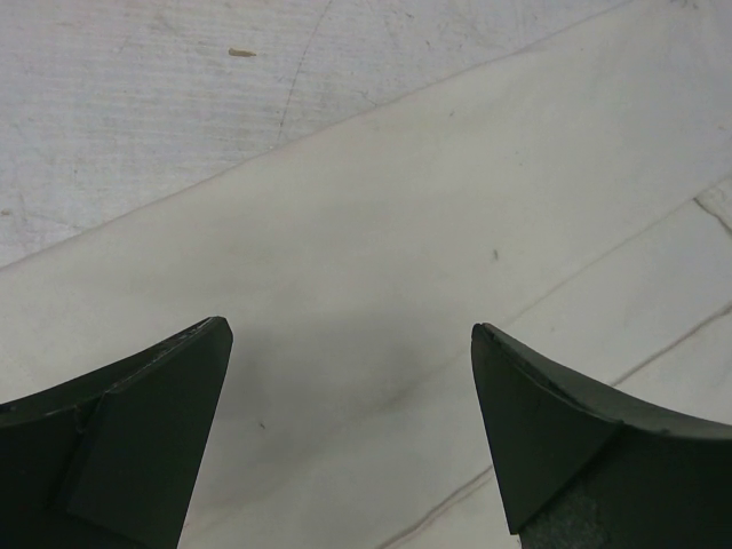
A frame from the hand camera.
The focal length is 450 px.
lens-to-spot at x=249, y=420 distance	197 millimetres.
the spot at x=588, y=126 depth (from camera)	253 millimetres.
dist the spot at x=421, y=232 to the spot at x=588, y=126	121 millimetres.
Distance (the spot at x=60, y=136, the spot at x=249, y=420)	147 millimetres.
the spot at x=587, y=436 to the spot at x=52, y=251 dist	205 millimetres.
